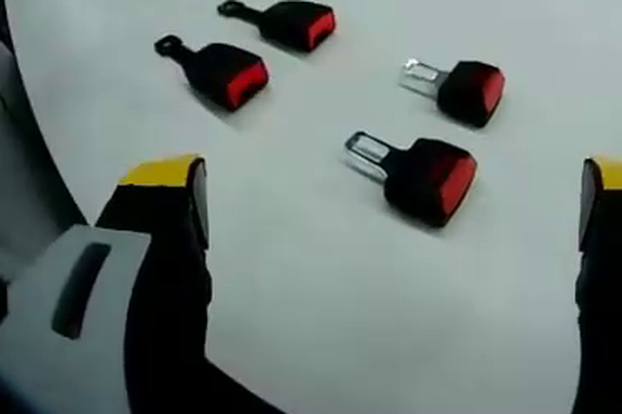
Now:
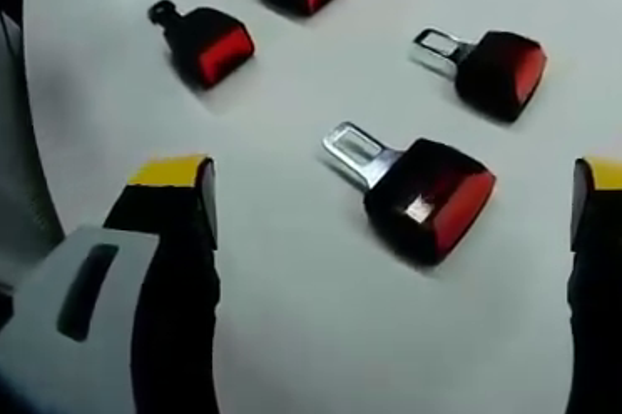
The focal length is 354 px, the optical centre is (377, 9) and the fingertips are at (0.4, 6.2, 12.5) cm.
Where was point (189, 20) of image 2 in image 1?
[204, 54]
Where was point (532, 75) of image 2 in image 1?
[496, 93]
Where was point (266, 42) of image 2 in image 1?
[276, 73]
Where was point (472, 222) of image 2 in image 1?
[463, 196]
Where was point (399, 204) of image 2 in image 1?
[412, 182]
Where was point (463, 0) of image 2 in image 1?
[436, 38]
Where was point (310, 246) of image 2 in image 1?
[343, 225]
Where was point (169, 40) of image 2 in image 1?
[185, 72]
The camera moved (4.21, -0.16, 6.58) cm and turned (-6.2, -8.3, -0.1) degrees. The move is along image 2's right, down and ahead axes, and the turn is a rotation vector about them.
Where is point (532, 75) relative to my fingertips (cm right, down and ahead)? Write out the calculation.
Same point in image 1: (496, 93)
Lens distortion: too large to triangulate
Estimated depth ≈ 20.6 cm
Right of the camera ≈ 9.8 cm
Down from the camera ≈ 4.2 cm
Offset = (right, down, depth) - fingertips = (9.8, 4.2, 20.6) - (0.4, 6.2, 12.5) = (9.4, -2.0, 8.1) cm
Between the fingers? no
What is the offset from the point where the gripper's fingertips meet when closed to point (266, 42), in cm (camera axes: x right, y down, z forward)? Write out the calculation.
Same point in image 1: (276, 73)
Lens distortion: small
With the camera's turn undone = (276, 73) rotated by (6.2, 8.3, 0.1) degrees = (331, 33)
Disparity in x = 331 - 266 = 65 px
Pixels from centre = 331 - 377 = -46 px
Depth = (focal length × move right - pixels from centre × move ahead) / disparity = (354 × 4.21 - (-46) × 6.58) / 65 = (1490.34 - (-302.68)) / 65 = 1793.02 / 65 = 27.6 cm
Right of the camera ≈ -9.0 cm
Down from the camera ≈ 2.7 cm
Offset = (right, down, depth) - fingertips = (-9.0, 2.7, 27.6) - (0.4, 6.2, 12.5) = (-9.4, -3.5, 15.1) cm
Between the fingers? no
